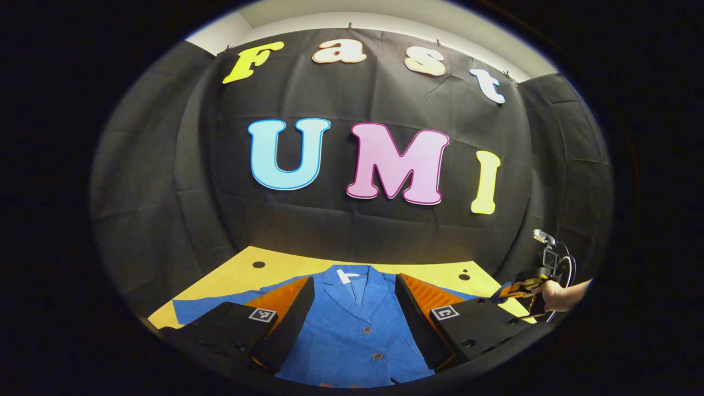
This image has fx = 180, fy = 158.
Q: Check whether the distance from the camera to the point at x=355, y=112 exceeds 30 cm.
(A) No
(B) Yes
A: B
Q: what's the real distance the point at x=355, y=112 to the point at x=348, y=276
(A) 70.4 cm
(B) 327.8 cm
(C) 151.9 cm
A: A
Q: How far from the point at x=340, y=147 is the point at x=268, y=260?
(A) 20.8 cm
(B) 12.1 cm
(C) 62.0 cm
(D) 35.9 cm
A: C
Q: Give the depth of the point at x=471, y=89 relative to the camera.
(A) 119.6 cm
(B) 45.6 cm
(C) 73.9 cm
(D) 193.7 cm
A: B
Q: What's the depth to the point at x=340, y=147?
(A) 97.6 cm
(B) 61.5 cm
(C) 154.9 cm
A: B
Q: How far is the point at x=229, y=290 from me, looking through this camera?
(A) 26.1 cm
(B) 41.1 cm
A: B
